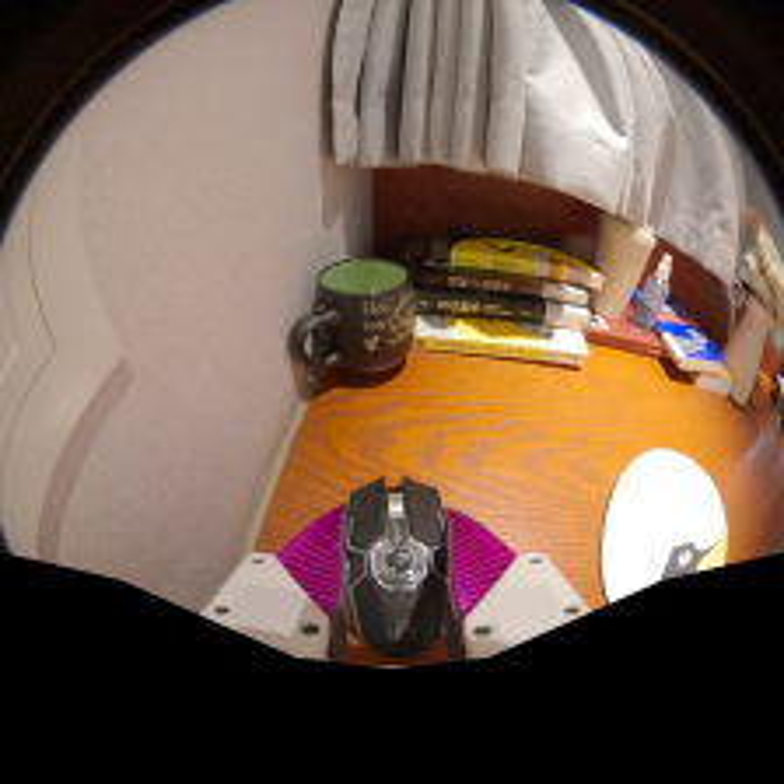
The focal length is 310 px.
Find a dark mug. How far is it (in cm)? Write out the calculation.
Location: (362, 320)
Opposite edges: (311, 311), (409, 319)
Size in pixels = sqrt((409 - 311)**2 + (319 - 311)**2) = 98 px
Real size ~ 8.2 cm
Distance = focal length * real size / size in pixels = 310 * 8.2 / 98 = 25.9 cm
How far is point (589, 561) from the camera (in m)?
0.167
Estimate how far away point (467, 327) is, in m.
0.329
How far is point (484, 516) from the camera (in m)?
0.204
